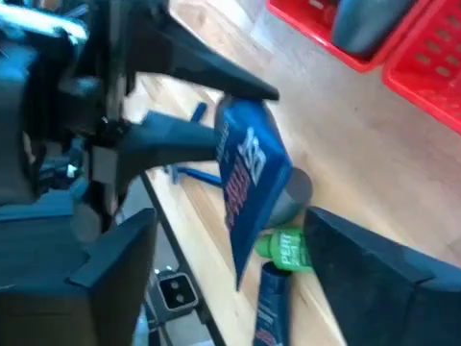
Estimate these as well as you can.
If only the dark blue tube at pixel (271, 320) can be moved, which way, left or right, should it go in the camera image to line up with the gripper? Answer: left
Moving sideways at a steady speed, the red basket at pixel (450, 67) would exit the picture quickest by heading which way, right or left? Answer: right
